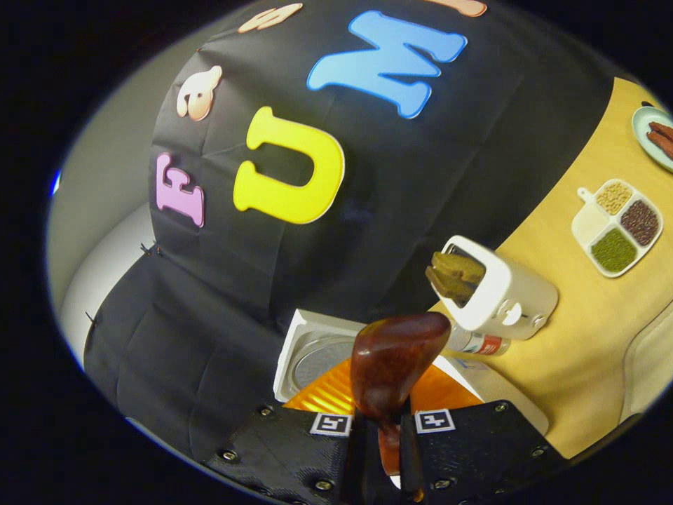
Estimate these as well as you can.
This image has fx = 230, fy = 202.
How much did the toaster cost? I can't tell the toaster's price from a photo.
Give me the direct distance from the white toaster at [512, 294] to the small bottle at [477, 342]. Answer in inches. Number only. 5.0
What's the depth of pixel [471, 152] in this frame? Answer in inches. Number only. 15.7
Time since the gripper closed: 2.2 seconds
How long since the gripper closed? 2.2 seconds
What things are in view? A white toaster with bread, a divided dish of beans, a small bottle, a plate of food, colorful letters on black cloth, and a glossy brown utensil in the gripper.
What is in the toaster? Slices that look like bread
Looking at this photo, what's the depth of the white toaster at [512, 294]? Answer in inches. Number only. 8.8
